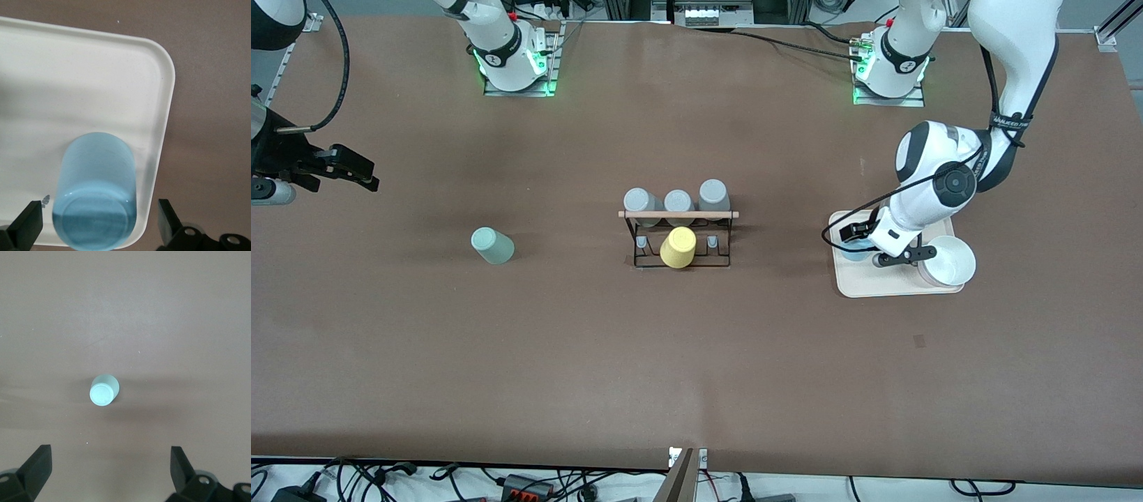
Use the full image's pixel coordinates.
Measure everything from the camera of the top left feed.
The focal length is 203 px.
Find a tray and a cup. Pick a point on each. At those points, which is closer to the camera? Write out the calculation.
Tray: pixel (49, 78), depth ≈ 18.5 cm
Cup: pixel (96, 188), depth ≈ 12.4 cm
Depths: 12.4 < 18.5
Closer: cup
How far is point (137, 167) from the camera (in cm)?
21.2
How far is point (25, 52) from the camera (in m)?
0.18
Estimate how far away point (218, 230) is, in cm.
24.0
